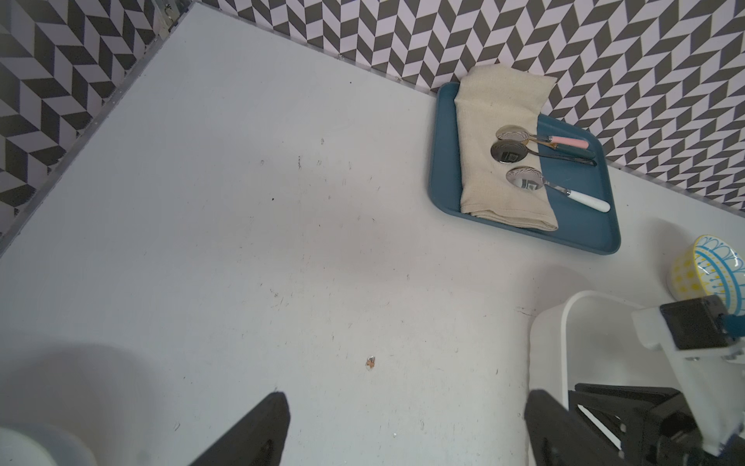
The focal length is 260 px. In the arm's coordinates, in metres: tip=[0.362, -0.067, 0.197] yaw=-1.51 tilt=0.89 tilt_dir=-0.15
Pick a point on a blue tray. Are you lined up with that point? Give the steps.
Blue tray: pixel (588, 228)
Spot straight below the gripper: (337, 369)
Gap right in the picture ≈ 0.372 m
Gap up in the picture ≈ 0.185 m
Picture right, in the arm's axes = (cos(yaw), sin(yaw)) = (cos(-1.51), sin(-1.51)) = (0.061, -0.998)
Picture up, in the arm's axes = (-sin(yaw), cos(yaw)) = (0.998, 0.061)
Move = gap right * picture right + gap up * picture up = 0.372 * (0.061, -0.998) + 0.185 * (0.998, 0.061) = (0.207, -0.360) m
Target = tip + move = (0.362, -0.067) + (0.207, -0.360) = (0.569, -0.427) m
Distance to move = sqrt(0.207^2 + (-0.360)^2) = 0.415 m
Lined up (within 0.02 m)? 0.415 >= 0.02, so no
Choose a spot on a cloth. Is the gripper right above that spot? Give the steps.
Cloth: pixel (503, 96)
Spot straight below the gripper: (337, 369)
Gap right in the picture ≈ 0.226 m
Gap up in the picture ≈ 0.364 m
Picture right, in the arm's axes = (cos(yaw), sin(yaw)) = (cos(-1.51), sin(-1.51)) = (0.061, -0.998)
Picture up, in the arm's axes = (-sin(yaw), cos(yaw)) = (0.998, 0.061)
Move = gap right * picture right + gap up * picture up = 0.226 * (0.061, -0.998) + 0.364 * (0.998, 0.061) = (0.377, -0.203) m
Target = tip + move = (0.362, -0.067) + (0.377, -0.203) = (0.739, -0.270) m
Distance to move = sqrt(0.377^2 + (-0.203)^2) = 0.428 m
Lined up (within 0.02 m)? 0.428 >= 0.02, so no
